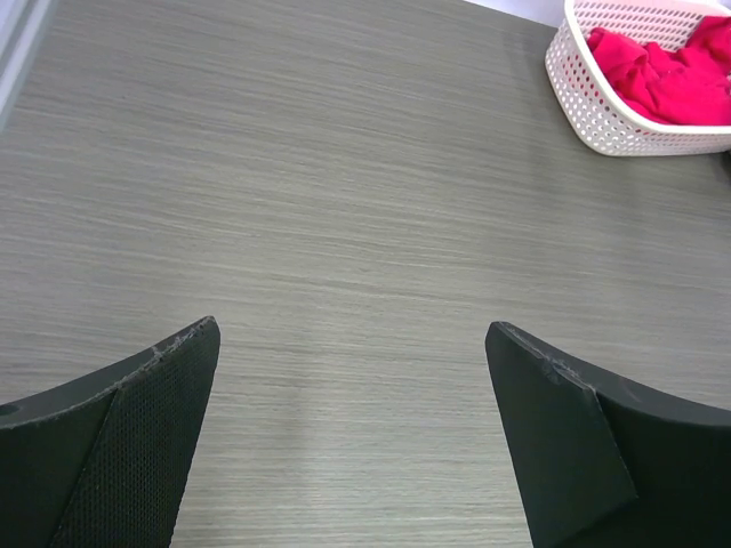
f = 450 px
basket position in the image = (594, 109)
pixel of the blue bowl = blue bowl not found
